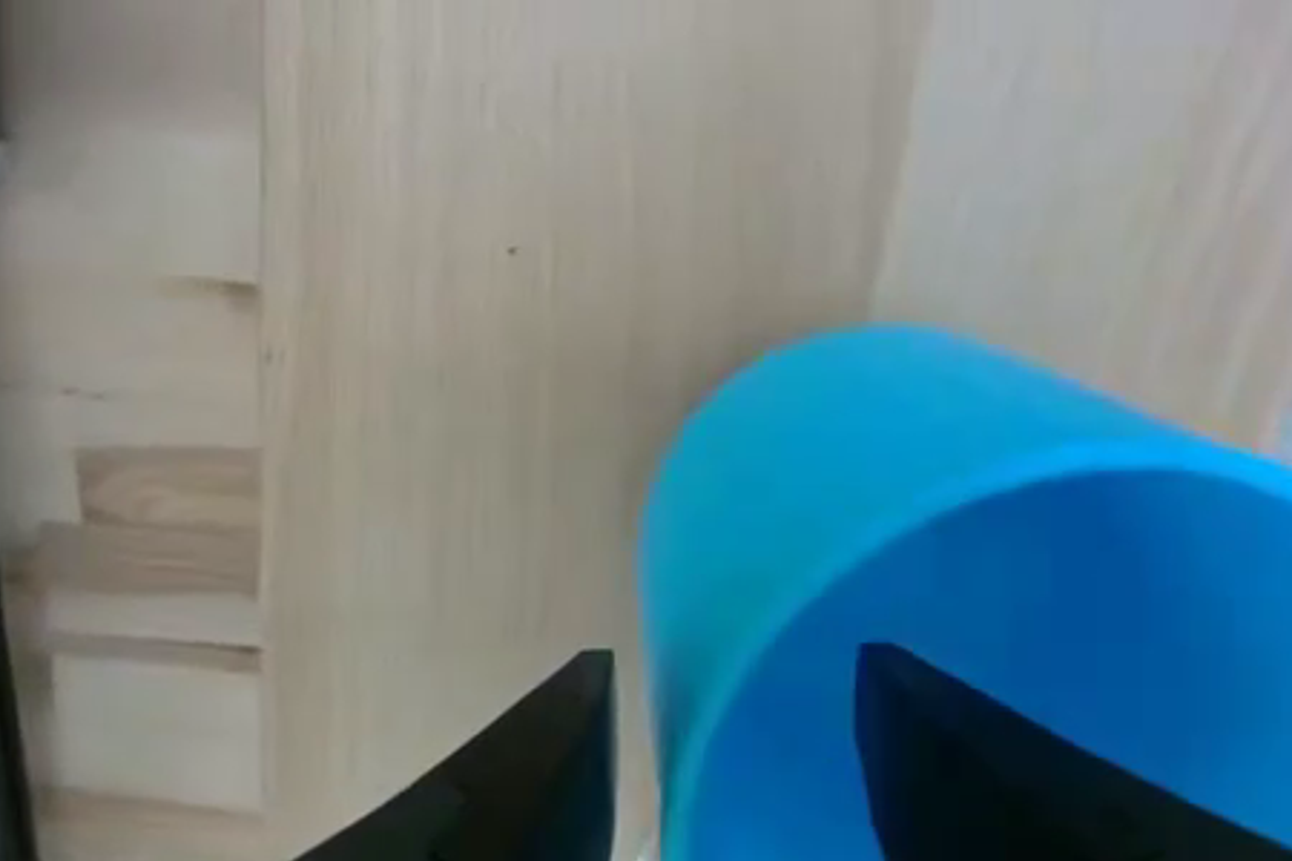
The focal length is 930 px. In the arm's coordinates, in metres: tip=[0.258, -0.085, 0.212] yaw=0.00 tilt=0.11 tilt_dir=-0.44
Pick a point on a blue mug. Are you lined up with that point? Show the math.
Blue mug: pixel (914, 497)
Going straight down, the gripper lands at: (664, 486)
Offset right in the image ≈ 0.015 m
Offset up in the image ≈ 0.028 m
Image right, in the arm's axes = (cos(yaw), sin(yaw)) = (cos(0.00), sin(0.00)) = (1.000, 0.000)
Image up, in the arm's axes = (-sin(yaw), cos(yaw)) = (0.000, 1.000)
Move = offset right * image right + offset up * image up = 0.015 * (1.000, 0.000) + 0.028 * (0.000, 1.000) = (0.015, 0.028) m
Target = tip + move = (0.258, -0.085) + (0.015, 0.028) = (0.273, -0.057) m
Length of the move = sqrt(0.015^2 + 0.028^2) = 0.032 m
Lined up (within 0.02 m)? 0.032 >= 0.02, so no
